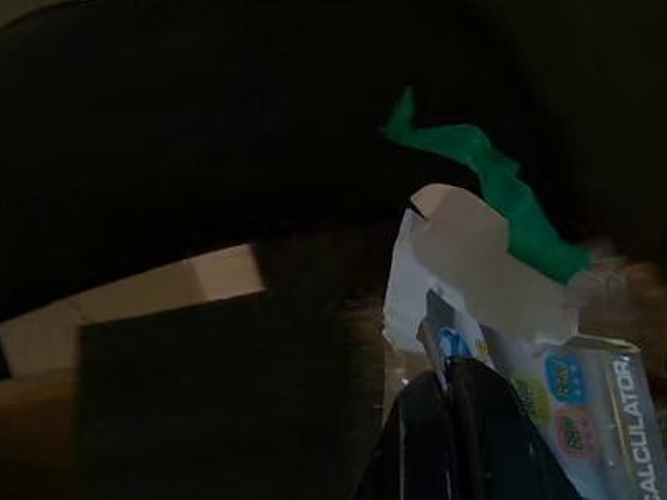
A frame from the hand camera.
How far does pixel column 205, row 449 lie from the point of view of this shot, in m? Close to 0.351m.
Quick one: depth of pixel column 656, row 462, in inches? It's about 4.7in away.
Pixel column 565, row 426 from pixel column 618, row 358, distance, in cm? They're about 2.0cm apart.
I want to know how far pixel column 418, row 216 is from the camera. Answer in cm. Pixel column 418, row 216 sits about 13.2cm away.
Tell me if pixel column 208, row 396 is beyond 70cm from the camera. No
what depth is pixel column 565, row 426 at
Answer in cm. It's roughly 12.0cm from the lens.
